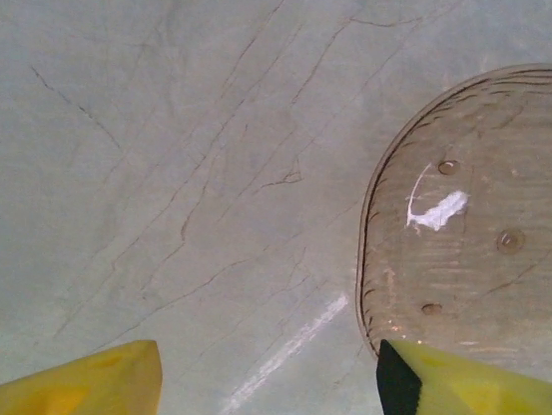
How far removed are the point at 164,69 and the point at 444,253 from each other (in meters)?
0.142

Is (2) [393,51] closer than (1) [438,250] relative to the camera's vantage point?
Yes

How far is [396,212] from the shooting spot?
0.560ft

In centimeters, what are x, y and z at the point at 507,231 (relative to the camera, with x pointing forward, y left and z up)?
(17.4, -10.2, -1.1)

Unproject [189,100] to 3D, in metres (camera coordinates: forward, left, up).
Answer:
(0.156, 0.035, 0.043)

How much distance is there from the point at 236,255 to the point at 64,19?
0.116 m

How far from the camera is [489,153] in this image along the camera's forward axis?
165mm

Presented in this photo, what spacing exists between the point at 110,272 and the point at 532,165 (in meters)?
0.188

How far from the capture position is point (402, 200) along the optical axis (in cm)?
16.9

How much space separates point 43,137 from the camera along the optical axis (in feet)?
0.517

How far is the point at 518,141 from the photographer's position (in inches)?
6.47

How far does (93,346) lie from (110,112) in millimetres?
111

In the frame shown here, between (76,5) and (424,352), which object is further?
(76,5)

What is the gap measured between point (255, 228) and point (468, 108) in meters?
0.100

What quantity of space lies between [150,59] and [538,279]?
0.634 feet

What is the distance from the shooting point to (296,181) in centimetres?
16.6

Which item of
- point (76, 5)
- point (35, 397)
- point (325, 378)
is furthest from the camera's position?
point (325, 378)

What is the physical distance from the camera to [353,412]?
0.197 meters

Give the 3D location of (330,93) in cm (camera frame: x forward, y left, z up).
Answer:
(15.8, -2.2, 4.5)

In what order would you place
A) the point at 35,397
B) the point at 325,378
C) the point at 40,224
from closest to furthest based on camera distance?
1. the point at 35,397
2. the point at 40,224
3. the point at 325,378

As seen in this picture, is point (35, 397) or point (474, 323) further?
point (474, 323)

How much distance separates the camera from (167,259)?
0.173 meters

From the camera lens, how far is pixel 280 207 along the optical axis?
6.65 inches
